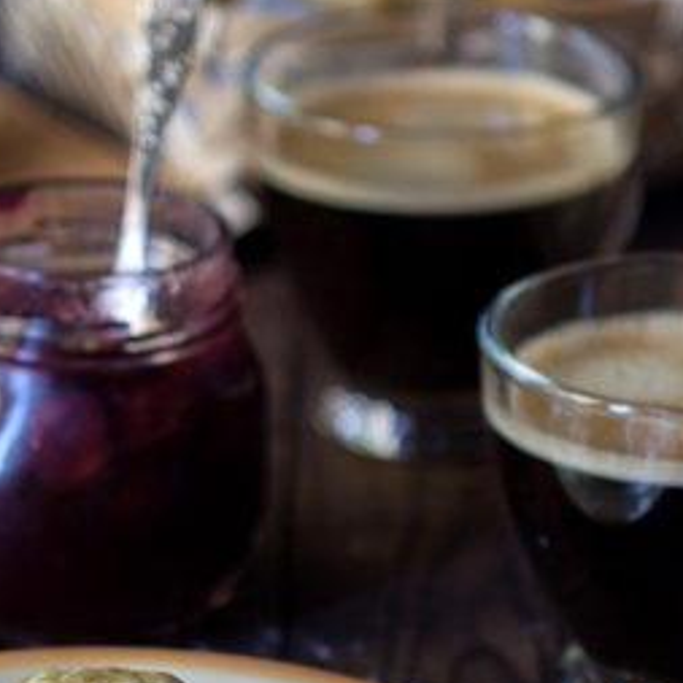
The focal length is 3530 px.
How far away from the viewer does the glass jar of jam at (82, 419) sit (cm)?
68.8 centimetres or so.
